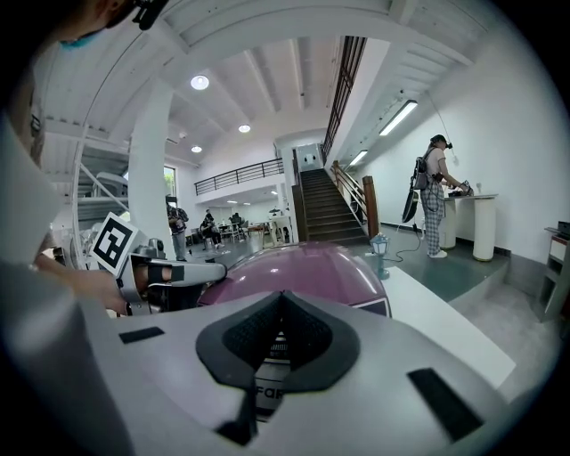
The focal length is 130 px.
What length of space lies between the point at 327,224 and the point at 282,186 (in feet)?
13.593

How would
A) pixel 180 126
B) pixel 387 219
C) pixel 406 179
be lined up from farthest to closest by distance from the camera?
pixel 180 126 > pixel 387 219 > pixel 406 179

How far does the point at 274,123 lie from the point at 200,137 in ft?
13.552

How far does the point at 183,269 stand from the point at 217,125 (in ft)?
26.664

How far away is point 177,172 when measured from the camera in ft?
19.305

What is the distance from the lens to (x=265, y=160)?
6.676 metres

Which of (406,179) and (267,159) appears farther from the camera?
(267,159)

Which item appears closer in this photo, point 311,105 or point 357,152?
point 357,152

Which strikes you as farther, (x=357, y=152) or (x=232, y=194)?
(x=232, y=194)

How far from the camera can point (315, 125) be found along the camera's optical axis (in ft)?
19.120

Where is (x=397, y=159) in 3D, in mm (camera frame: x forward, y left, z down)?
(2521, -2731, -1621)

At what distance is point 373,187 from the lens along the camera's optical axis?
2.156 meters

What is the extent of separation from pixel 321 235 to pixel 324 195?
1.775 m

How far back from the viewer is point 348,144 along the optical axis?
116.10 inches

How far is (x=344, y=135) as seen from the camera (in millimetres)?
2639

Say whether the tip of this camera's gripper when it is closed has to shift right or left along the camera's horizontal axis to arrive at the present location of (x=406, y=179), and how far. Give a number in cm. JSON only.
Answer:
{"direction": "right", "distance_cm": 280.8}

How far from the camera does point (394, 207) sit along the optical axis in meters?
3.126

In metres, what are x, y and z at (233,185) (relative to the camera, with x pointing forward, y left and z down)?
(6.822, 2.790, -2.187)

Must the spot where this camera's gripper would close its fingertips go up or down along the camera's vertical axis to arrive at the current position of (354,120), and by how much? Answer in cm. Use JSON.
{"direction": "up", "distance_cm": 200.6}

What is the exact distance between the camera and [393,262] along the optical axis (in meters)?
1.462

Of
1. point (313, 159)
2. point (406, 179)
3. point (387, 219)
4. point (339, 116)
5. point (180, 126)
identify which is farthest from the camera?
point (313, 159)

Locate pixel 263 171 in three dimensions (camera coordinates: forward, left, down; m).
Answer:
(6.611, 1.158, -2.833)

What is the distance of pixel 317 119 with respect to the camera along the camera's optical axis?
571.6 cm

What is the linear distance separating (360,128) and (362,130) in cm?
35.1

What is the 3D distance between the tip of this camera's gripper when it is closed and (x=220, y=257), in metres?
3.627

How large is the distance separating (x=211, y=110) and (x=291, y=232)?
6.570 meters

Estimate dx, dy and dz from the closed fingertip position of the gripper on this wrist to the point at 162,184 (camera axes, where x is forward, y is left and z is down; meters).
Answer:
(0.753, 1.014, -0.398)
